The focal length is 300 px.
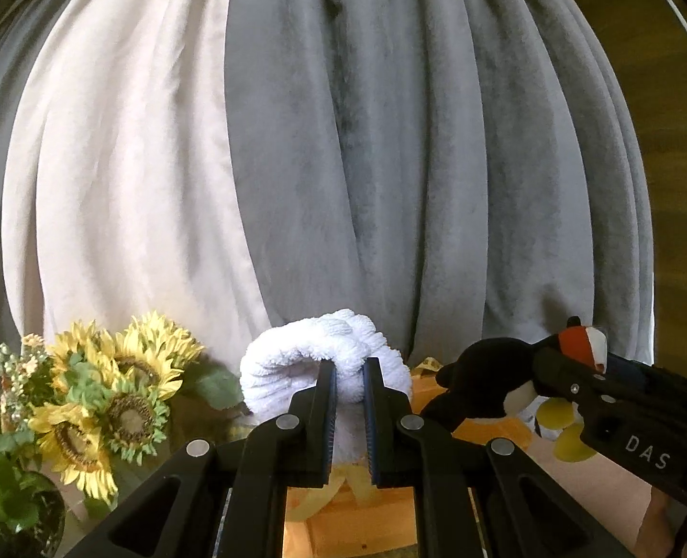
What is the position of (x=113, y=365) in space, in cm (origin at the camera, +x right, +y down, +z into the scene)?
(-20.8, 7.5, 19.7)

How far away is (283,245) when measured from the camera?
35.6 centimetres

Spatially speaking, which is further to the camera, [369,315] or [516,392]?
[369,315]

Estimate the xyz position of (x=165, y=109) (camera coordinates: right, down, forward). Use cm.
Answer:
(-22.5, -21.8, 27.7)

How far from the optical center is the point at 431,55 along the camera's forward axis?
31.7cm

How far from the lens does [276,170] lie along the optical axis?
0.34m

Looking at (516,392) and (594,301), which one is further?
(594,301)

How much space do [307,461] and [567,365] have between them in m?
0.13

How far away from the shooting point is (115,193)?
302mm

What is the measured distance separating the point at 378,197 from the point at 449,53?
24.6 cm

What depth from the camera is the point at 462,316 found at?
390 millimetres

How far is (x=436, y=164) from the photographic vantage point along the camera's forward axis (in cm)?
34.7

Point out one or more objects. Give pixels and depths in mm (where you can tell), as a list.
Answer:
- plush toy (487, 382): 145 mm
- orange bin (353, 521): 216 mm
- rolled white towel (305, 358): 124 mm
- potted plant (13, 516)

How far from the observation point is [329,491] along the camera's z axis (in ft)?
0.62

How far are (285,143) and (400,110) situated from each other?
15.4 centimetres

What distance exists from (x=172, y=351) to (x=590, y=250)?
1.870ft

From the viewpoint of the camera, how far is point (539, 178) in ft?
1.11
